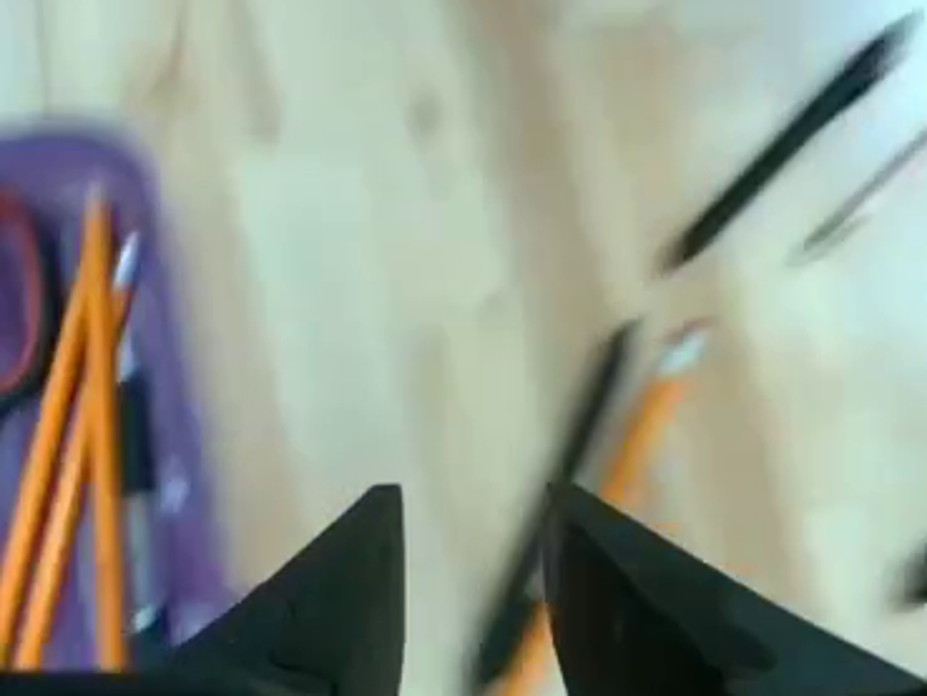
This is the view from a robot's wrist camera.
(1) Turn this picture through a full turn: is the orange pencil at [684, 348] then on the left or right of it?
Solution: Right
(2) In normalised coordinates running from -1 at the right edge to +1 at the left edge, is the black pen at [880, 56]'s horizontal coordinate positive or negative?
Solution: Negative
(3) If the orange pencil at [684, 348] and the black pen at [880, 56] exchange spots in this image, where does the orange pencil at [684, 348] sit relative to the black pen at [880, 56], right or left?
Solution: Right
